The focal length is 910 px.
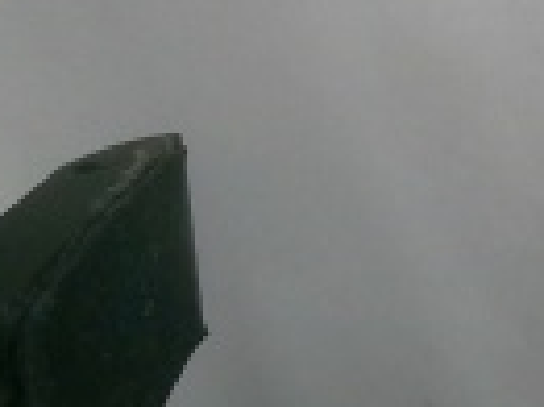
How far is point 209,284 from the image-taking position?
15.1 cm

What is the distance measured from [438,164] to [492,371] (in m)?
0.034

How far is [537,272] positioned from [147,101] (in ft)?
0.223

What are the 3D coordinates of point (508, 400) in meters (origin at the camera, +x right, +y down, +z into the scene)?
(0.037, 0.031, 0.139)

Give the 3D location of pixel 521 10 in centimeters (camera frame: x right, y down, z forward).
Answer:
(3.9, -3.1, 13.8)

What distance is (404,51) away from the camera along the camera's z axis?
14.3 cm

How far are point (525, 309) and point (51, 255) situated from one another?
8.3 cm

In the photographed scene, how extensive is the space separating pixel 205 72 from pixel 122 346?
7.2 cm

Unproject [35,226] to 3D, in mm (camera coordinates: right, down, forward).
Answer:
(-19, 2, 84)

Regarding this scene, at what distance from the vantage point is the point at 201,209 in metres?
0.152

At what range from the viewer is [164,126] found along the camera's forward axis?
0.502 ft

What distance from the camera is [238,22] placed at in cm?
15.0

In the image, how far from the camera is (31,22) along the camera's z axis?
15.8 centimetres

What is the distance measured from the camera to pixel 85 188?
9.0cm

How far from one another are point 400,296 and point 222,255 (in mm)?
29

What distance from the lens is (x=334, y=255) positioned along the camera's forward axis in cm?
14.6

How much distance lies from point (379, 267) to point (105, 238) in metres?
0.068

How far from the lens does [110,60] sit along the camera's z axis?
0.508 feet
